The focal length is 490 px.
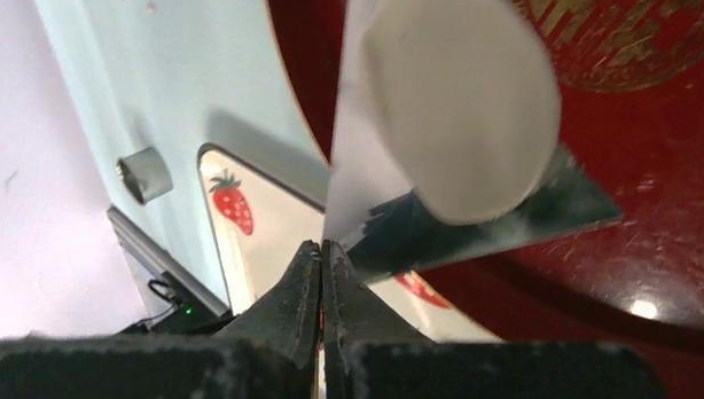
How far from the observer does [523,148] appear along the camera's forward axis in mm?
133

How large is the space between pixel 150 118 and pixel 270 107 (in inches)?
9.09

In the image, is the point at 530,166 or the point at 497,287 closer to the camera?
the point at 530,166

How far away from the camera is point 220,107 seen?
38.3 cm

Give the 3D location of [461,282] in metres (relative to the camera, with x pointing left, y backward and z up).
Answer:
(-0.054, -0.247, -0.041)

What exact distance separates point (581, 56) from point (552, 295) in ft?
0.353

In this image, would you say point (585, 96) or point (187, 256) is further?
point (187, 256)

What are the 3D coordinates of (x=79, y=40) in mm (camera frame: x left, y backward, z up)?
(324, -561, 189)

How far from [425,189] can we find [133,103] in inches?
18.73

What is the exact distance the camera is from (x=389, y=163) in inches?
5.15

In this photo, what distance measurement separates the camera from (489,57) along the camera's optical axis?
0.406 ft

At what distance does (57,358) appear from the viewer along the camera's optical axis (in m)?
0.033

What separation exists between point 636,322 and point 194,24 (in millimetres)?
329

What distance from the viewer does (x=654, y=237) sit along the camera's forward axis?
7.28 inches

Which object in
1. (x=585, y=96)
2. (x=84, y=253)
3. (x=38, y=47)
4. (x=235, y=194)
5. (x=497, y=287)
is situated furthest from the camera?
(x=84, y=253)

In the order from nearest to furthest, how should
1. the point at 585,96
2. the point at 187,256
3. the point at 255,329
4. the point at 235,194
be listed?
1. the point at 255,329
2. the point at 585,96
3. the point at 235,194
4. the point at 187,256

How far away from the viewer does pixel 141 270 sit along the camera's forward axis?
0.843 m

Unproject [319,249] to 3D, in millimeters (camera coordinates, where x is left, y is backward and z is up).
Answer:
(9, -135, -14)

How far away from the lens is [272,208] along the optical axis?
38.8cm

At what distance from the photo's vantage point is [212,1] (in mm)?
325

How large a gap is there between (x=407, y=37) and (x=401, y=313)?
23.6 cm

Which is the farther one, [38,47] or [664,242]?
[38,47]

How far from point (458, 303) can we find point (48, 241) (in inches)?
30.96
